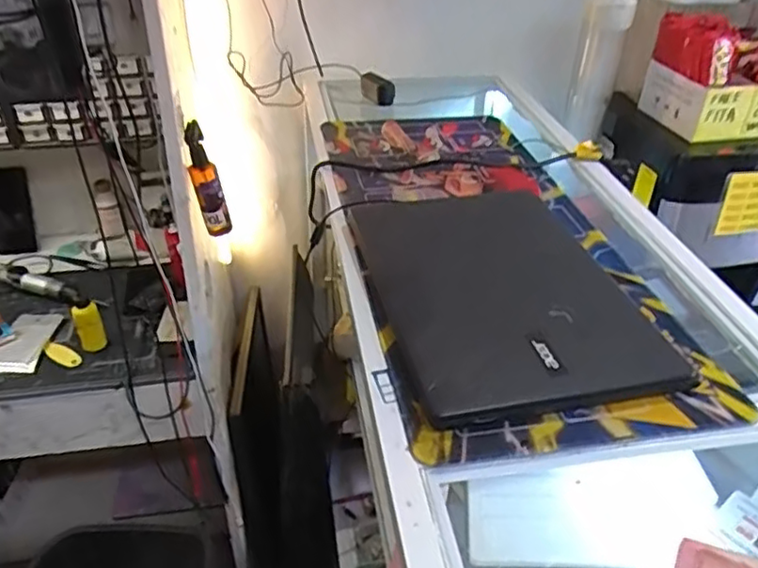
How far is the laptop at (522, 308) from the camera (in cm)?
64.6
